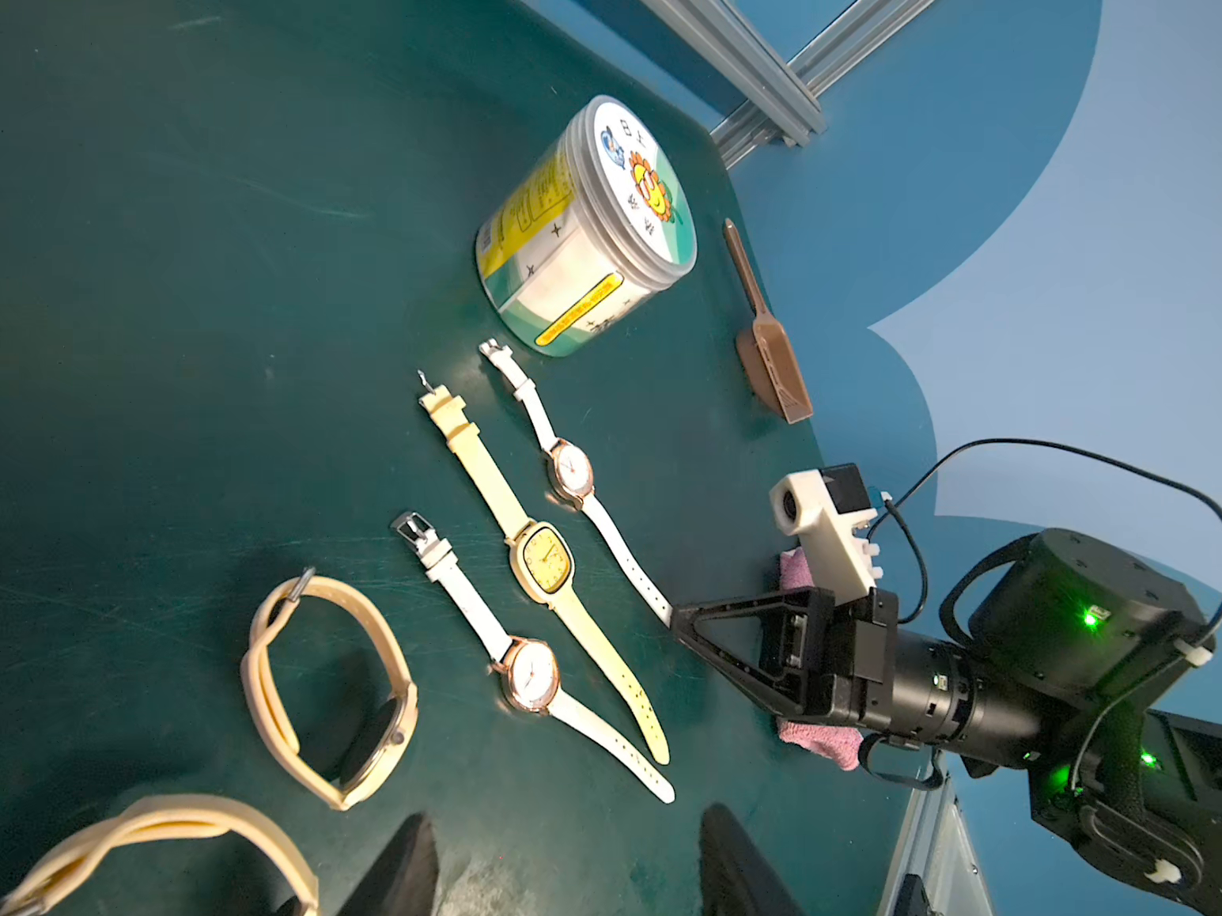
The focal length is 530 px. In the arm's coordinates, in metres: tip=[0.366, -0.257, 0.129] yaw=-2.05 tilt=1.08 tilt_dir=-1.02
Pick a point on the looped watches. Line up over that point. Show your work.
Looped watches: at (346, 690)
Going straight down, the gripper lands at: (353, 793)
Gap right in the picture ~ 0.003 m
Gap up in the picture ~ 0.029 m
Picture right, in the arm's axes = (cos(yaw), sin(yaw)) = (cos(-2.05), sin(-2.05)) = (-0.461, -0.887)
Picture up, in the arm's axes = (-sin(yaw), cos(yaw)) = (0.887, -0.461)
Move = gap right * picture right + gap up * picture up = 0.003 * (-0.461, -0.887) + 0.029 * (0.887, -0.461) = (0.024, -0.016) m
Target = tip + move = (0.366, -0.257) + (0.024, -0.016) = (0.390, -0.273) m
Distance to move = sqrt(0.024**2 + (-0.016)**2) = 0.029 m
Lined up already (within 0.02 m)? 0.029 >= 0.02, so no
